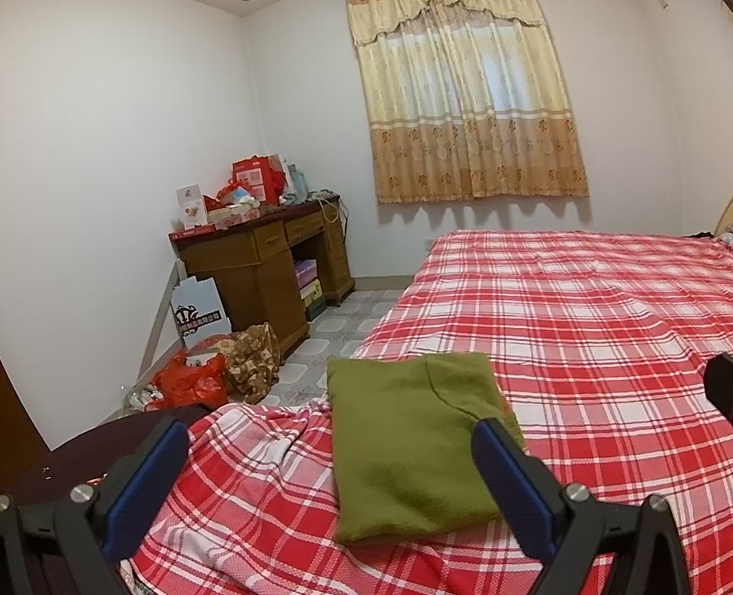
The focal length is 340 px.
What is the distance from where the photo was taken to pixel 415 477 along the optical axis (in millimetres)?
275

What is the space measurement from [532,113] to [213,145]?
7.435 feet

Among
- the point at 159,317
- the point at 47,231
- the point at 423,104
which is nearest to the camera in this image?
the point at 47,231

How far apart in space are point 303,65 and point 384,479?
122.63 inches

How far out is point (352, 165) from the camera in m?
2.624

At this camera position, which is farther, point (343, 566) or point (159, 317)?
point (159, 317)

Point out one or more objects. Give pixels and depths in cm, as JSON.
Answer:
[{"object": "green garment", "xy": [409, 450], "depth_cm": 30.5}, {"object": "bed", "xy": [588, 333], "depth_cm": 53.0}]

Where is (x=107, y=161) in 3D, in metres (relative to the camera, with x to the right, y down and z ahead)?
(-1.358, -0.776, 1.349)

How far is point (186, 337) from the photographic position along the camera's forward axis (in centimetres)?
175.7

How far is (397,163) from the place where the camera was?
243.8 cm

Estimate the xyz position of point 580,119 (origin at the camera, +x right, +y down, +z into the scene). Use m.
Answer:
(1.485, -1.217, 1.766)

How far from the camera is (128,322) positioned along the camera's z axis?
1495 mm

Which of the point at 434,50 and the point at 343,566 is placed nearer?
the point at 343,566

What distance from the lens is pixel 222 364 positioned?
153.3cm

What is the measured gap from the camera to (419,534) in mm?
239

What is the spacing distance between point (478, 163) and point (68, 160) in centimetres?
251.7

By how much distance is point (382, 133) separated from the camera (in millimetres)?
2386

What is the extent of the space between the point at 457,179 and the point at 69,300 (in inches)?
98.99
